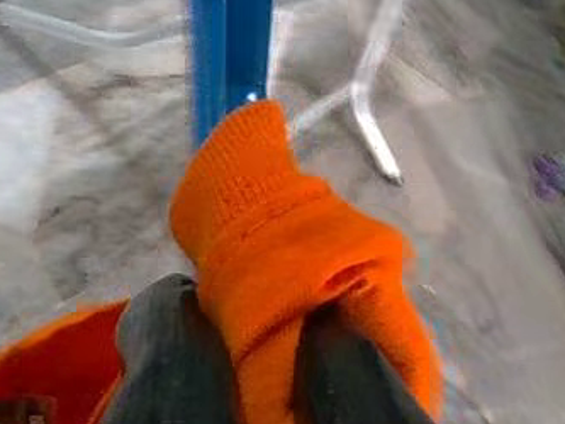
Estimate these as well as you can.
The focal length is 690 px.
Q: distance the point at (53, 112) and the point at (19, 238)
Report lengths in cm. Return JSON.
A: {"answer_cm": 21.1}
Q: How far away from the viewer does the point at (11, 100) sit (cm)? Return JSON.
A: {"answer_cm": 96.6}
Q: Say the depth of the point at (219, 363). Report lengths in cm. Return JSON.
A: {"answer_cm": 6.8}
